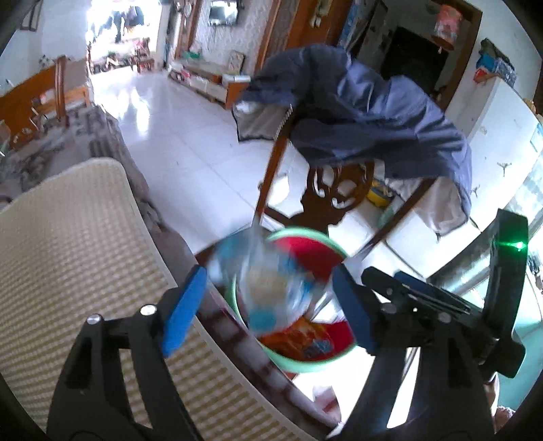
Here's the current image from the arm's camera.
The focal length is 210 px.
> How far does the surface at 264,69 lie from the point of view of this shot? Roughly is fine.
Roughly 45 cm from the viewpoint.
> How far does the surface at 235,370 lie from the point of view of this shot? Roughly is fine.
Roughly 14 cm from the viewpoint.
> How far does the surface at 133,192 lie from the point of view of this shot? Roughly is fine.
Roughly 26 cm from the viewpoint.
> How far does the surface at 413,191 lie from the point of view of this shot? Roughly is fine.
Roughly 42 cm from the viewpoint.
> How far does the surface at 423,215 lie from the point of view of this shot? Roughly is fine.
Roughly 46 cm from the viewpoint.
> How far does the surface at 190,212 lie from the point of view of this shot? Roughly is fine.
Roughly 120 cm from the viewpoint.
